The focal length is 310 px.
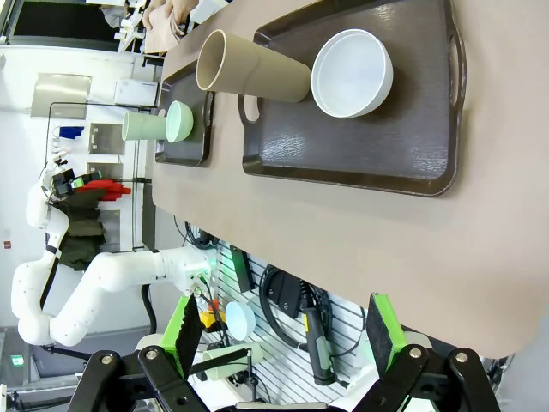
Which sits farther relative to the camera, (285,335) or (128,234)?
(128,234)

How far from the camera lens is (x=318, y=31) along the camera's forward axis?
440 mm

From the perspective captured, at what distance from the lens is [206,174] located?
0.76 meters

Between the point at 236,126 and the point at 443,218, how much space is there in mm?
468

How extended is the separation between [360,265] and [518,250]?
0.21m

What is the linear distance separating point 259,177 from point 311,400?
56.2 cm

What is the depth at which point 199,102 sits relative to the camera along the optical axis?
2.546 feet

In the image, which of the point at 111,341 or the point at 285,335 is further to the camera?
the point at 111,341

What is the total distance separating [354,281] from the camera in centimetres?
41.6

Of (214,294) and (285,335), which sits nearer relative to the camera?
(285,335)

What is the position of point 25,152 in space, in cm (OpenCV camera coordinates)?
(-331.9, -80.1, 313.9)

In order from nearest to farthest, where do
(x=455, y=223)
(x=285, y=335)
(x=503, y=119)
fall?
(x=503, y=119), (x=455, y=223), (x=285, y=335)

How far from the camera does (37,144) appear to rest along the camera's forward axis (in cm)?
322.5

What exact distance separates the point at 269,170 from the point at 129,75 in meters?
4.28

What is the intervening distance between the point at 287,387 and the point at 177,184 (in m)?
0.67

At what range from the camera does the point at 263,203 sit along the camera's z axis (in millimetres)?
574

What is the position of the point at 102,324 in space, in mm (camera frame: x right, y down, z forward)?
(-2584, 1668, 3972)

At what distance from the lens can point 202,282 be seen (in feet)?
3.35

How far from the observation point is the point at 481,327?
0.894ft

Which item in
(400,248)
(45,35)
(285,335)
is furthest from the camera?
(45,35)

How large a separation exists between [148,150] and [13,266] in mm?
2658

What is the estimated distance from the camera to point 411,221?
348 millimetres

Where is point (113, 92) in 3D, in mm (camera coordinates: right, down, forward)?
(-2251, -1679, 3727)
